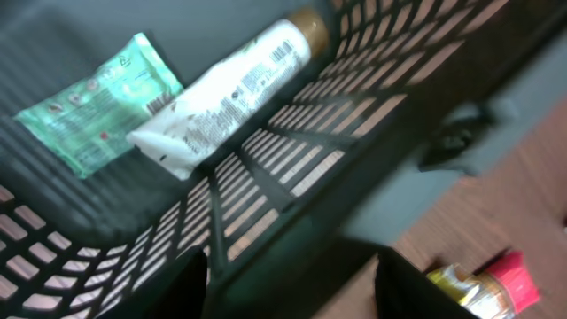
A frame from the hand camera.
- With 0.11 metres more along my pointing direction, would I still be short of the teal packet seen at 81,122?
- Yes.
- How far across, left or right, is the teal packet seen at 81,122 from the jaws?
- For the teal packet seen at 81,122: 0.185 metres left.
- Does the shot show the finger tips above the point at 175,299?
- Yes.
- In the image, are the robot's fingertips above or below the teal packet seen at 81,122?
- In the image, the robot's fingertips are below the teal packet seen at 81,122.
